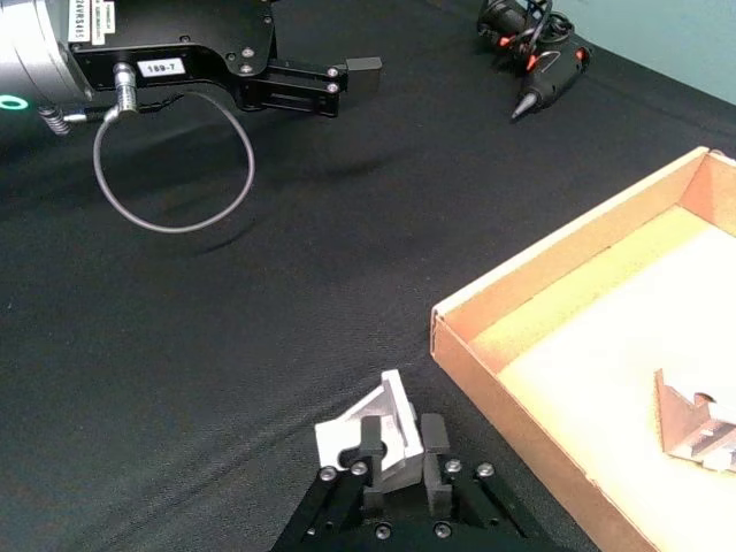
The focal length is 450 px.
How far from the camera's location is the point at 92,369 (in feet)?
0.775

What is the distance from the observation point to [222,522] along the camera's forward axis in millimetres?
187

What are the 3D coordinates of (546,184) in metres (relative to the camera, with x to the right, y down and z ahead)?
(0.123, -0.063, 0.310)

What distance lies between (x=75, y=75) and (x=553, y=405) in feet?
0.908

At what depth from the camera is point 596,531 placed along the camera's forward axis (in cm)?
16.8

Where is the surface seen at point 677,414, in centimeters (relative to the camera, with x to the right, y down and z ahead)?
(12.7, 5.7, 18.4)

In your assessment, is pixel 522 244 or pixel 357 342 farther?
pixel 522 244

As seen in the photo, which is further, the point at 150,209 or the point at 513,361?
the point at 150,209

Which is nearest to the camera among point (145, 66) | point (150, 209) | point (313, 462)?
point (313, 462)

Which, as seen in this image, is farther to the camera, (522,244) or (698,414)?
(522,244)

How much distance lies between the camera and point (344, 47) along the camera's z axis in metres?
0.459

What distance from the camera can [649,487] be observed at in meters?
0.184

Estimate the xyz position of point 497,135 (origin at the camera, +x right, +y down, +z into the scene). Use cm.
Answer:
(10.1, -11.0, 34.9)

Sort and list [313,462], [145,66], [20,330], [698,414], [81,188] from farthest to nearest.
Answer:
[81,188] → [20,330] → [145,66] → [313,462] → [698,414]

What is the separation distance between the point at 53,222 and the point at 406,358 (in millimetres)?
264

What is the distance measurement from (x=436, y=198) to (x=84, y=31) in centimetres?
21.3

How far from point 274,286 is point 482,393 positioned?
132 mm

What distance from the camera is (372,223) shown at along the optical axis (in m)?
0.294

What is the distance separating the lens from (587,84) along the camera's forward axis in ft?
1.270

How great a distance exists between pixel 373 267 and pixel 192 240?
0.394ft

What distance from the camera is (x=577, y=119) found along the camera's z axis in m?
0.357

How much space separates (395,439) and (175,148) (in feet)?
0.994

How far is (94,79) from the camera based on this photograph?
0.224 meters
